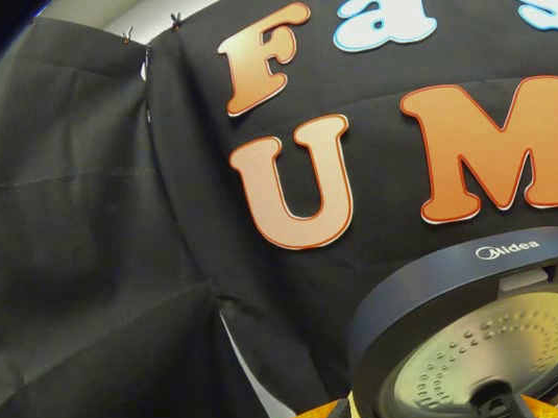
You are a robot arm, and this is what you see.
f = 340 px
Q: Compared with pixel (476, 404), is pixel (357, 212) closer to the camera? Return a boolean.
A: False
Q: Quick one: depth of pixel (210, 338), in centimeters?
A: 86.3 centimeters
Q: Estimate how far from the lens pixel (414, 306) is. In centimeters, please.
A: 14.3 centimeters
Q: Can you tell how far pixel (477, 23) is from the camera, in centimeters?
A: 51.4 centimeters
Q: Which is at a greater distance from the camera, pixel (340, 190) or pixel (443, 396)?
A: Pixel (340, 190)
